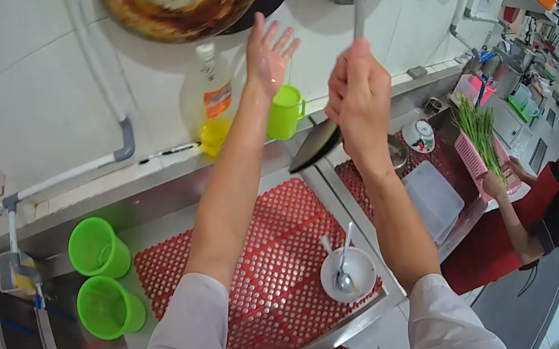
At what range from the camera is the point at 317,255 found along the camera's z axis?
2.326 feet

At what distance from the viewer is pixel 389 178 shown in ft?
0.828

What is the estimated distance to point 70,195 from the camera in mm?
558

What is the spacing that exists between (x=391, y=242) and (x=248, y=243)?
48.9 centimetres

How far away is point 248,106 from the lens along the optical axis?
1.209ft

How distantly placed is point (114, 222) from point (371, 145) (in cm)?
77.1

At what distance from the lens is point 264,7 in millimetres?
409

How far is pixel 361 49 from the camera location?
205mm

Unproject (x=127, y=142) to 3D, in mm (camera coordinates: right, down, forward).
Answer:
(-329, -63, 484)

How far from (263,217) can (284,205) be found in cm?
7.3

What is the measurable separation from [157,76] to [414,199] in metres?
0.823

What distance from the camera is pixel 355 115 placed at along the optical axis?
21.8 centimetres

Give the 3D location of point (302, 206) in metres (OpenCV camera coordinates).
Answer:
(0.072, 0.099, 0.795)

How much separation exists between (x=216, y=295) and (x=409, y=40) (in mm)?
988

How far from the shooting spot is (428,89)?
101.9cm

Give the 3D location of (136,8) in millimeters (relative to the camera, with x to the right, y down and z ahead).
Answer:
(-208, -235, 272)

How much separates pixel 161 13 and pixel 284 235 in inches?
25.19

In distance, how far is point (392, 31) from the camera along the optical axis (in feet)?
2.346
